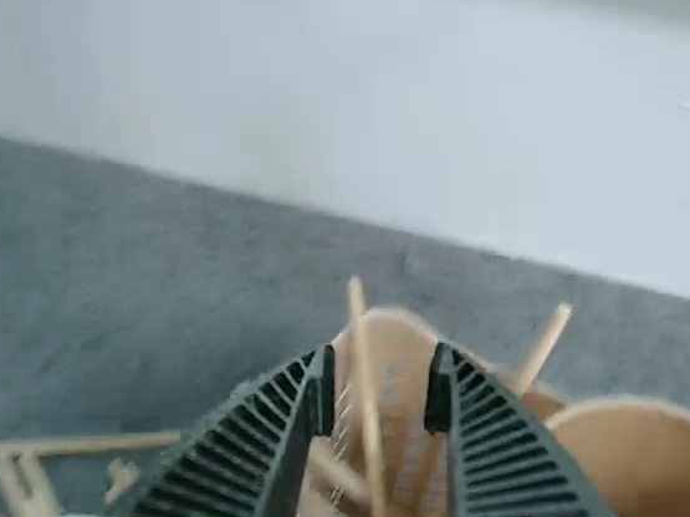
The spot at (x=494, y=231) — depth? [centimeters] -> 44.9
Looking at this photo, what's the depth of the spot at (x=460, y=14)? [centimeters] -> 34.3
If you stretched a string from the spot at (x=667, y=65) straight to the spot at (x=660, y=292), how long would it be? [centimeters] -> 19.0
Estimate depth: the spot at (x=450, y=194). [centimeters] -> 43.6
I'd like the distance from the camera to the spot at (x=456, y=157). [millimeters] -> 412
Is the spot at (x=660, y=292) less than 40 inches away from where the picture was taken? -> yes
